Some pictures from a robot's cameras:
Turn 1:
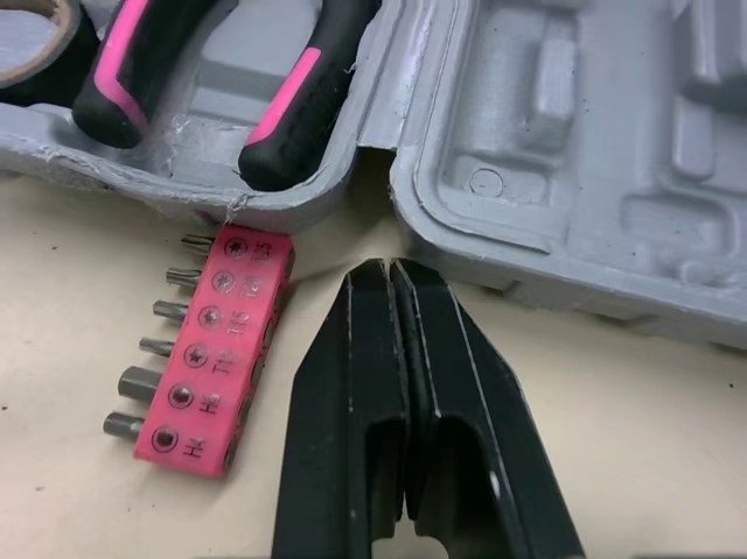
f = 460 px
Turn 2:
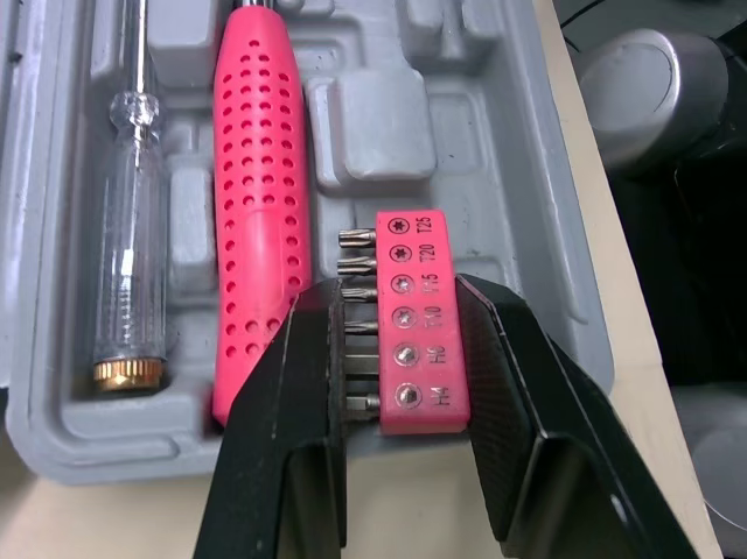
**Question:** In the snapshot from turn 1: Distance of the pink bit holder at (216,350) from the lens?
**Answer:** Approximately 0.09 m

